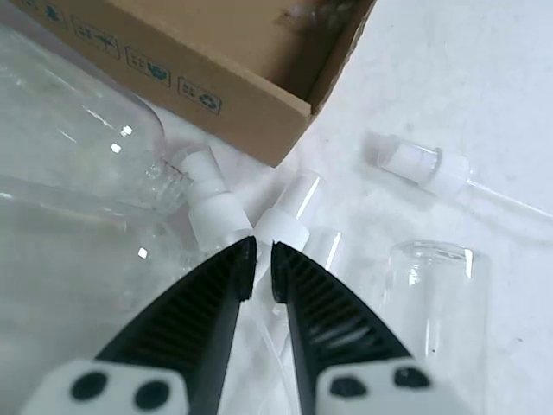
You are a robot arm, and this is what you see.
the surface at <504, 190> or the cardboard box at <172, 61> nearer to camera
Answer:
The cardboard box at <172, 61>
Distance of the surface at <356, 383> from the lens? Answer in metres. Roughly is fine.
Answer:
0.08 meters
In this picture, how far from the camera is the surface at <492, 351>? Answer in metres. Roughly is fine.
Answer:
0.18 meters
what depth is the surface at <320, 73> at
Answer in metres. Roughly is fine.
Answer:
0.20 meters
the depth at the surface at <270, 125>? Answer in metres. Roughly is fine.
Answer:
0.15 meters
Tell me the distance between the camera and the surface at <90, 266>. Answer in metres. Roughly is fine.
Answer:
0.15 meters
